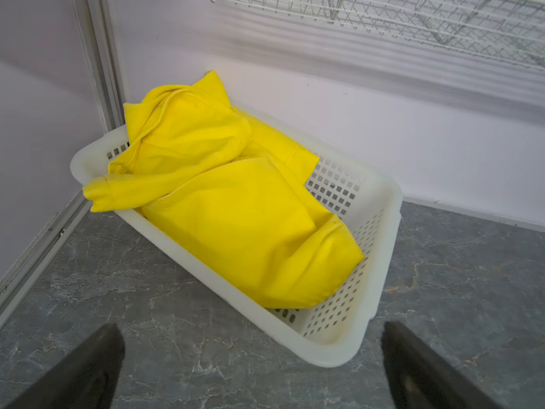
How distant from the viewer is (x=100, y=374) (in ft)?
0.262

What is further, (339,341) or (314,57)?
(314,57)

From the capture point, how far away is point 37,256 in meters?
0.346

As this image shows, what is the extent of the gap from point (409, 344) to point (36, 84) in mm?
451

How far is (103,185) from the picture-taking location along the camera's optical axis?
0.752 feet

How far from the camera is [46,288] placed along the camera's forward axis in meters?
0.284

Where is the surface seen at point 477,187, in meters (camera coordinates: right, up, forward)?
(0.380, 0.032, 0.533)

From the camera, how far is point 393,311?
1.202ft

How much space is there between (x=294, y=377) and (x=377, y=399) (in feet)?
0.289

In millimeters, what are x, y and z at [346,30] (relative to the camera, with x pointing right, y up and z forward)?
(106, 237, 384)

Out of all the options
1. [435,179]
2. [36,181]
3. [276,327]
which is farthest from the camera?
[435,179]

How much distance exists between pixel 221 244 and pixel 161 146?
0.450ft

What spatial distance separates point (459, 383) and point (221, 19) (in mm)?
443

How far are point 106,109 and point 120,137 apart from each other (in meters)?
0.166

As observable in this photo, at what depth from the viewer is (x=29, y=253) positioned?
0.345 m

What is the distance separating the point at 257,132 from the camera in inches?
14.29

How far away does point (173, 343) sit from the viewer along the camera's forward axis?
0.925 feet

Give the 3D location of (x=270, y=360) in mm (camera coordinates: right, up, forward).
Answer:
(-4, -157, 294)

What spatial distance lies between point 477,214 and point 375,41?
14.36 inches

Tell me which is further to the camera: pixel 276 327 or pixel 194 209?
pixel 194 209

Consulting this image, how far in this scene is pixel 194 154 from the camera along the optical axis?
1.014 ft

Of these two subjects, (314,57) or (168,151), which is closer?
(168,151)

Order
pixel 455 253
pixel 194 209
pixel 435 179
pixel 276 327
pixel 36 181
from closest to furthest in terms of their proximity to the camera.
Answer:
pixel 276 327, pixel 194 209, pixel 36 181, pixel 455 253, pixel 435 179
